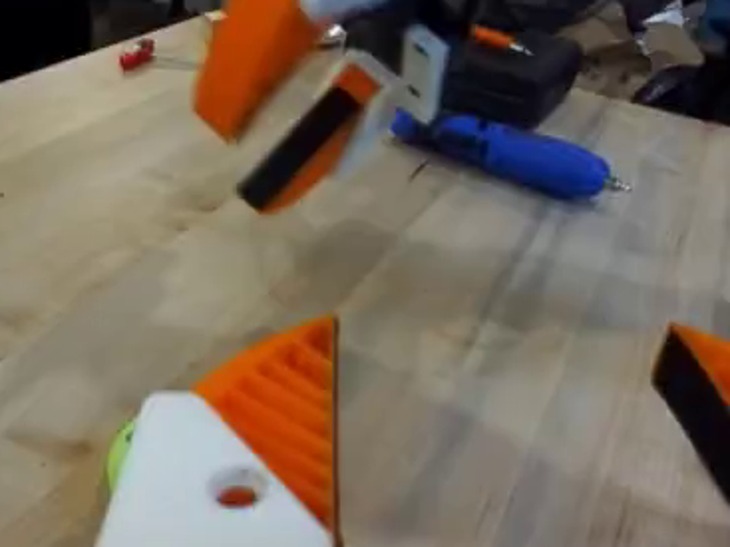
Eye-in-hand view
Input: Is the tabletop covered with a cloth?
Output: No, it is bare wood.
Input: distance camera pixel (725,221)
Give it in cm.
Output: About 67.0 cm.
Input: How far does the blue screwdriver at (512,150) lie from the point of view of this shot in cm?
Output: Maybe 65.9 cm.
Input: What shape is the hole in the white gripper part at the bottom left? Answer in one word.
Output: Round
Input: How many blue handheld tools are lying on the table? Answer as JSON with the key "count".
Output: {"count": 1}
